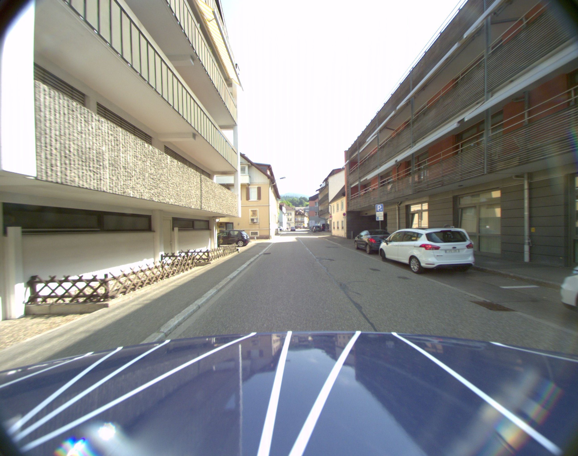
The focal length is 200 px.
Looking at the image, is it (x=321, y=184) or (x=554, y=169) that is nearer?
(x=554, y=169)

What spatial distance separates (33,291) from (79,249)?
4.23 feet

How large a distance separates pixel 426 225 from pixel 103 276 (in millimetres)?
16307

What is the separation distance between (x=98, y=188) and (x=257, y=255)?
894 centimetres

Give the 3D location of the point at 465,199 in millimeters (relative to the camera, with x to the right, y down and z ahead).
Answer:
(8813, -1529, 10206)

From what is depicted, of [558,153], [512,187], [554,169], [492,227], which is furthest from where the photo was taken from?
[492,227]

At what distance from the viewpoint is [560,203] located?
649 cm

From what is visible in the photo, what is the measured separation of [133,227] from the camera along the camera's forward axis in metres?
6.65

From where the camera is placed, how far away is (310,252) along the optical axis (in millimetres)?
13228

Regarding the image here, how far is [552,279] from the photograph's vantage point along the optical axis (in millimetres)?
5802

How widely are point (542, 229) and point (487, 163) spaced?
9.41 ft

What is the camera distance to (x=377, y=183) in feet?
64.2

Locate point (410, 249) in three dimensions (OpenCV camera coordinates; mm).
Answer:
(4285, 697, 7222)

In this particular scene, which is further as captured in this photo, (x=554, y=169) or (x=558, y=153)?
(x=554, y=169)

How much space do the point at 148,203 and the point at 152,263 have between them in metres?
3.47

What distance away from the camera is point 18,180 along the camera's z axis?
8.14 feet

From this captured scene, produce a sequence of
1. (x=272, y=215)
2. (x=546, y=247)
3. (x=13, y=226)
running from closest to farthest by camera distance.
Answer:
(x=13, y=226) < (x=546, y=247) < (x=272, y=215)

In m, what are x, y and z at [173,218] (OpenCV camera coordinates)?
(-4.94, -0.52, 8.58)

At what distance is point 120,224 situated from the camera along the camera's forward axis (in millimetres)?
6102

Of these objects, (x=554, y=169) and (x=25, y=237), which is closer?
(x=25, y=237)

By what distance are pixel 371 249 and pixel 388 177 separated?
9964 mm

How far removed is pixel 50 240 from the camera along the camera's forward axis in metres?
4.32

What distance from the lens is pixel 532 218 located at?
284 inches
